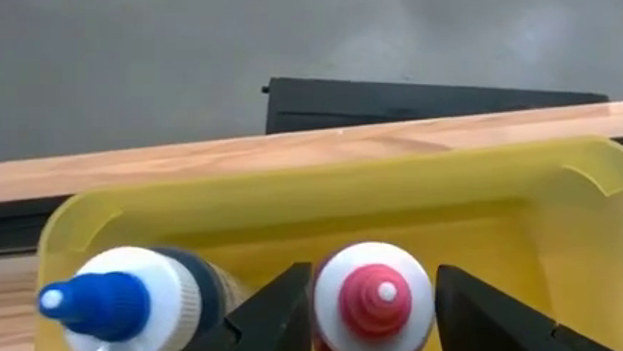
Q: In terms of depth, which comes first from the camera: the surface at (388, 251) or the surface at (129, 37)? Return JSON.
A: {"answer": "surface at (388, 251)"}
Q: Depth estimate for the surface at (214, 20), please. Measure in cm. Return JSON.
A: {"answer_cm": 124.6}
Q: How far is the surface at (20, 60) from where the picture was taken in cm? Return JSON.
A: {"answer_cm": 124.0}
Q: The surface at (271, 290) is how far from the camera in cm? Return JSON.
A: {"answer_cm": 8.7}
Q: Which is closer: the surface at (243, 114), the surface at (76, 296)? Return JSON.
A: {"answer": "surface at (76, 296)"}
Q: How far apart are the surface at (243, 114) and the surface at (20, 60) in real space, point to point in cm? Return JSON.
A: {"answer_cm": 59.9}
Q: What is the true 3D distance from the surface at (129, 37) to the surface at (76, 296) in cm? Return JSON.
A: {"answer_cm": 129.3}
